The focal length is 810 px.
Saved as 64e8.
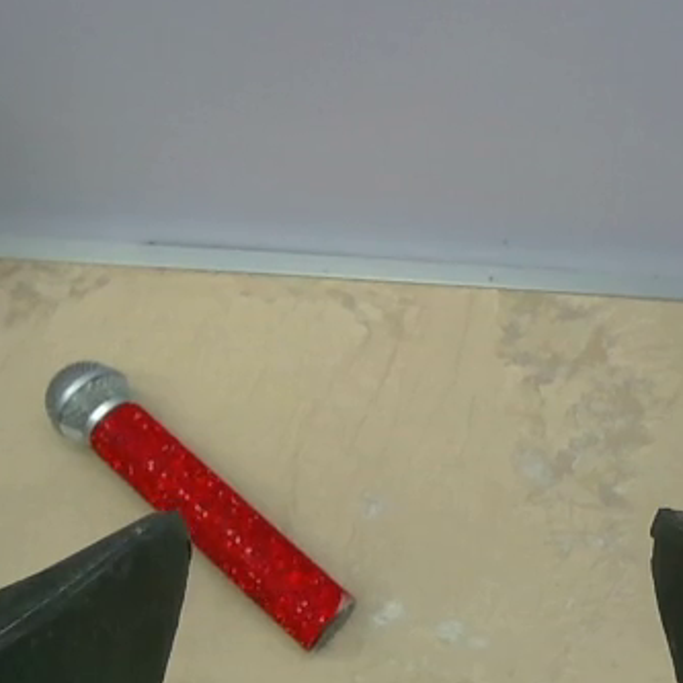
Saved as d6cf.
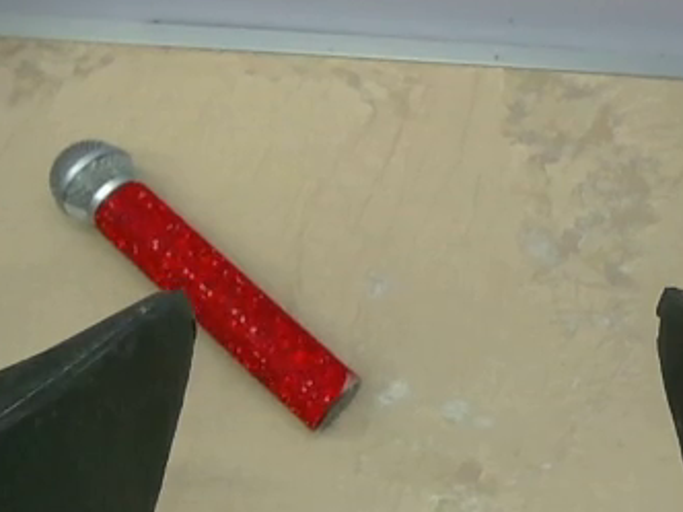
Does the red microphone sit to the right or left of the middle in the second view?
left
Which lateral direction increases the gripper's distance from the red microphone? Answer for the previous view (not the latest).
right
